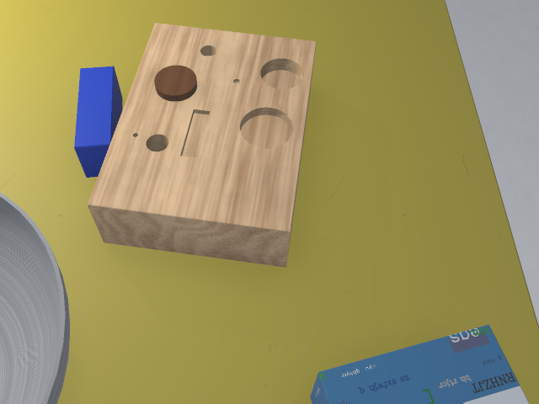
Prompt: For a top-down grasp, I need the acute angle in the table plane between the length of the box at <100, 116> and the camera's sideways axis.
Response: 83 degrees.

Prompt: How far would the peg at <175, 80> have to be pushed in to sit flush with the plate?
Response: 7 mm.

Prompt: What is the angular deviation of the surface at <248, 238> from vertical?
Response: 0 degrees.

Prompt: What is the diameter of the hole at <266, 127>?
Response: 44 mm.

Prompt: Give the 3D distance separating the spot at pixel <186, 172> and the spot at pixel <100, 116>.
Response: 105 mm.

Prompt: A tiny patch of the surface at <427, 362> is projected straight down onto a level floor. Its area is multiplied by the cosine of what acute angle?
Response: 0 degrees.

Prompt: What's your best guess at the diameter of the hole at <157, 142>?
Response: 18 mm.

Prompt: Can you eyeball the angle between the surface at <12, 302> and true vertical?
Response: 54 degrees.

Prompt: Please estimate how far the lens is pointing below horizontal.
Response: 57 degrees.

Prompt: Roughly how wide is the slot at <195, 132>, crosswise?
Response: 14 mm.

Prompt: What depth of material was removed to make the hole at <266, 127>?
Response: 9 mm.

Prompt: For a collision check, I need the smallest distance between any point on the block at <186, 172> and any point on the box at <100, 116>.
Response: 5 mm.

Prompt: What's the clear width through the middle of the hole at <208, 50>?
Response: 14 mm.

